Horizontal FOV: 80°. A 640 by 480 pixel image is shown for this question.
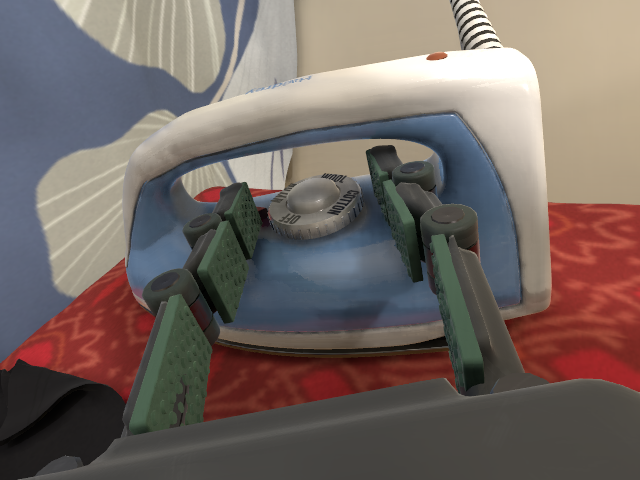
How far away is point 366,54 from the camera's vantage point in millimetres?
458

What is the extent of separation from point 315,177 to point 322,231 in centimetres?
4.7

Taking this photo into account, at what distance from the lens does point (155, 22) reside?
1.283ft

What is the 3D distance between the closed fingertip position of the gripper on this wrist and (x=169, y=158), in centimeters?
6.9

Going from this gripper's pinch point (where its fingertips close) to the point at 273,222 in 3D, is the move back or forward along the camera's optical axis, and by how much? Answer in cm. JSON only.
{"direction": "forward", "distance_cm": 2.2}

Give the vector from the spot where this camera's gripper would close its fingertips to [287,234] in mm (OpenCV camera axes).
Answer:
(-12, 12, 18)

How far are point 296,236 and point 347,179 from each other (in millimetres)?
45

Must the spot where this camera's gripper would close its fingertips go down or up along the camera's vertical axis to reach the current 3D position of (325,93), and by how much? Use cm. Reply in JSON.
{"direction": "up", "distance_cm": 4.3}

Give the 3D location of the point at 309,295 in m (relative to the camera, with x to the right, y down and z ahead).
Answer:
(-0.005, 0.025, 0.174)

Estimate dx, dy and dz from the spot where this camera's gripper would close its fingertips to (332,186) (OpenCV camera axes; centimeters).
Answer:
(1.0, -1.2, 2.3)

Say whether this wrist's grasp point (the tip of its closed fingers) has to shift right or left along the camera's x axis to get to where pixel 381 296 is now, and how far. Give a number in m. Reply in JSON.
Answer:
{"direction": "right", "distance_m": 0.031}

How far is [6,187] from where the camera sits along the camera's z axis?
0.30 metres

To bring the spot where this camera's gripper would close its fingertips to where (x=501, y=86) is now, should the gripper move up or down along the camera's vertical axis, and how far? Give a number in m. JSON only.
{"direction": "up", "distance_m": 0.041}

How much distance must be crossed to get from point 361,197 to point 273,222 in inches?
1.81

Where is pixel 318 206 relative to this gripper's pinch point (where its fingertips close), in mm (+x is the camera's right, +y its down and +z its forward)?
(3, -2, 17)

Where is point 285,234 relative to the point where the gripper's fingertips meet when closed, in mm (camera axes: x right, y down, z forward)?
(-13, 12, 17)

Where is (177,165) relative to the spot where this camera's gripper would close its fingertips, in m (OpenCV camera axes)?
(-0.063, -0.020, 0.009)

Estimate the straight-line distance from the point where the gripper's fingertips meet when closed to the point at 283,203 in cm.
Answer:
3.6

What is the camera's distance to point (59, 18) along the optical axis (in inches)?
12.42

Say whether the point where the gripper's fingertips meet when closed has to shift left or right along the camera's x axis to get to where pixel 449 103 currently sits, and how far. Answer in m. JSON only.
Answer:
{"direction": "right", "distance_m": 0.053}
